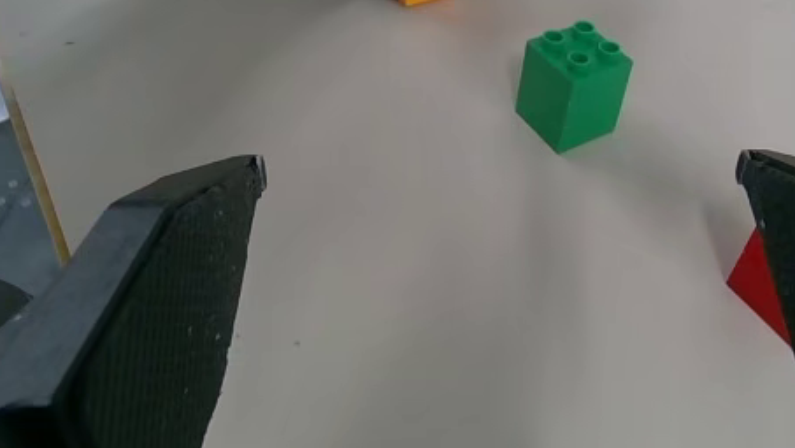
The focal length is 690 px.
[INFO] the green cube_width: 0.043 meters
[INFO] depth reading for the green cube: 0.267 meters
